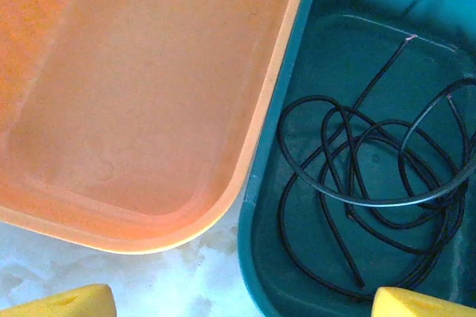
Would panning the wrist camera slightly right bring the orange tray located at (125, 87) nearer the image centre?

No.

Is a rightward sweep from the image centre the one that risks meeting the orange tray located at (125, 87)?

No.

